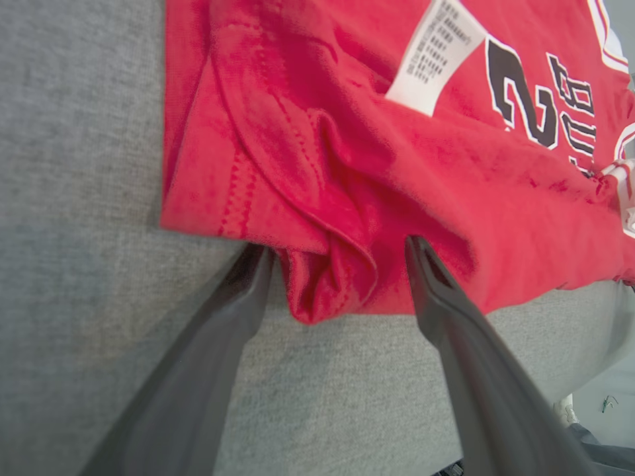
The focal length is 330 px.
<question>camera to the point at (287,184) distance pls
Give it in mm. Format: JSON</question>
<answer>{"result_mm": 81}</answer>
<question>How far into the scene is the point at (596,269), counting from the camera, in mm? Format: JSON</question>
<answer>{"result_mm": 208}</answer>
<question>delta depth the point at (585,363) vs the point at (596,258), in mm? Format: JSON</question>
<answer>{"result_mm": 67}</answer>
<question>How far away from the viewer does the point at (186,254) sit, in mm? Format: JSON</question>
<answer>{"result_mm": 84}</answer>
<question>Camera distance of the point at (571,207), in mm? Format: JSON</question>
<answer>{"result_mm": 188}</answer>
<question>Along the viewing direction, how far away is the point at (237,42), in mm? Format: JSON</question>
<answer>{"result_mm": 76}</answer>
